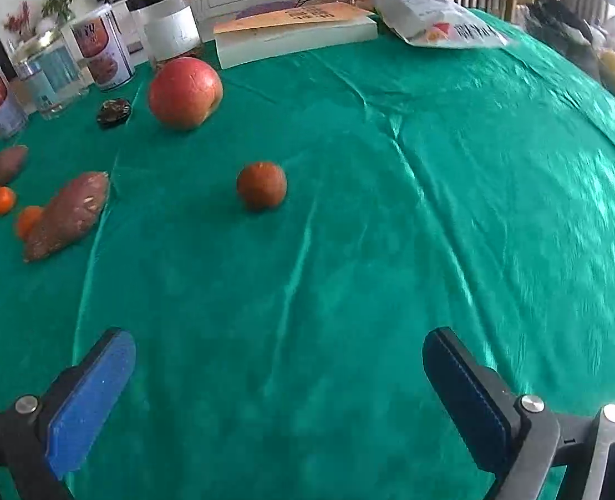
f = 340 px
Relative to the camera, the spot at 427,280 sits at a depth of 18.6 centimeters.
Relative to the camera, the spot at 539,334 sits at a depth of 15.7 centimeters.
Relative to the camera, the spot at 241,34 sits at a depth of 36.6 centimeters.
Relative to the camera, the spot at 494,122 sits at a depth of 26.4 centimeters.
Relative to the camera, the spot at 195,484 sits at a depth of 13.1 centimeters.
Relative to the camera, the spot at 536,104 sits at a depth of 28.0 centimeters.
